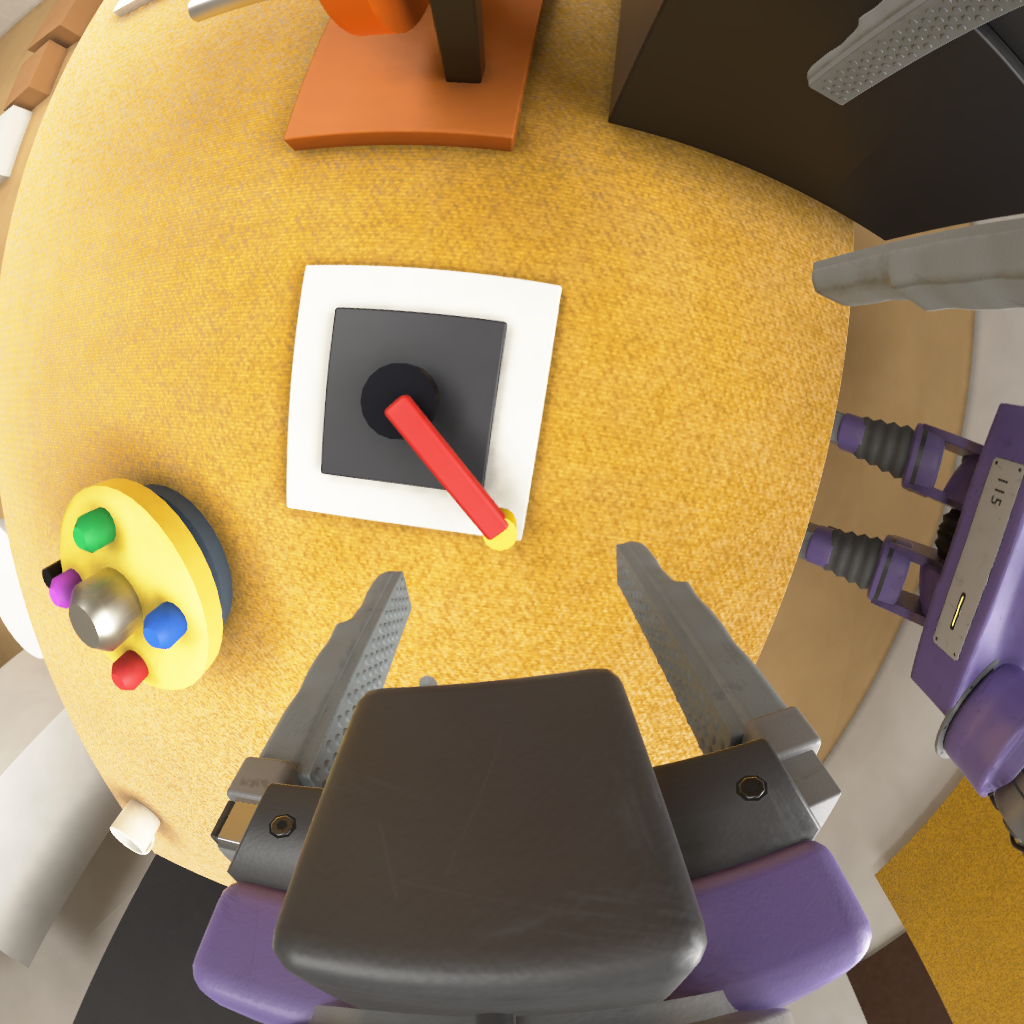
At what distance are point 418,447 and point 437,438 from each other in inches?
0.45

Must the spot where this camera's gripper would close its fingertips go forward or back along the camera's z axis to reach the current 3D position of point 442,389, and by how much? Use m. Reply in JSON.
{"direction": "forward", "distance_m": 0.094}

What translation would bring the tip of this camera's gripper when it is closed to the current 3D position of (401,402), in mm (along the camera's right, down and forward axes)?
(-59, -83, 60)

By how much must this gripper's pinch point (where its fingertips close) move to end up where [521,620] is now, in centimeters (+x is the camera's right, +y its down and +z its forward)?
(0.7, 5.6, 15.9)

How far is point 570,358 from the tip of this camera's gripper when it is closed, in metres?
0.17

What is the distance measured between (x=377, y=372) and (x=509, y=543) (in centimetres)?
12.3

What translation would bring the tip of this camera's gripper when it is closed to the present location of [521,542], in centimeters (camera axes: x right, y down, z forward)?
(0.7, -0.4, 14.1)

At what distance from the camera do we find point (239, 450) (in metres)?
0.28

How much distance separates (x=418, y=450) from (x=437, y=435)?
0.01m

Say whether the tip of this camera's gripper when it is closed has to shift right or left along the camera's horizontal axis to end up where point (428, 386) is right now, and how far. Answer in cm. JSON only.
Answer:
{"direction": "left", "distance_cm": 4.6}

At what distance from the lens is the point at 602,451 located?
11.39 inches

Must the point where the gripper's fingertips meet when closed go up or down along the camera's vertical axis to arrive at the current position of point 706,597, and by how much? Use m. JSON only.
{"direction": "down", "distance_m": 0.043}

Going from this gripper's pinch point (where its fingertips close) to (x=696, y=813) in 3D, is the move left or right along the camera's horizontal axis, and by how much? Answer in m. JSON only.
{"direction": "right", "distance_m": 0.024}

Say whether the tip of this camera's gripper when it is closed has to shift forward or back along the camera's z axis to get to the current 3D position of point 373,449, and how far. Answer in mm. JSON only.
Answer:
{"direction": "forward", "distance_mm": 104}

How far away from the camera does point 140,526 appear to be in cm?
22.6

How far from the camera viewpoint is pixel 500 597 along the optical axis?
32.0cm

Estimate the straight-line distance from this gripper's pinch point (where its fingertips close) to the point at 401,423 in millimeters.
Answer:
113

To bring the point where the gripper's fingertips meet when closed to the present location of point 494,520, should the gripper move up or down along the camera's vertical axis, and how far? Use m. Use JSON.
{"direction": "up", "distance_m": 0.020}

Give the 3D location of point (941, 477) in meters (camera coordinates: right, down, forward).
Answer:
(1.560, -0.125, 1.068)

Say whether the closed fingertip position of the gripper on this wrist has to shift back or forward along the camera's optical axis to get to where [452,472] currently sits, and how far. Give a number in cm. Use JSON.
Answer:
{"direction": "forward", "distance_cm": 7.2}
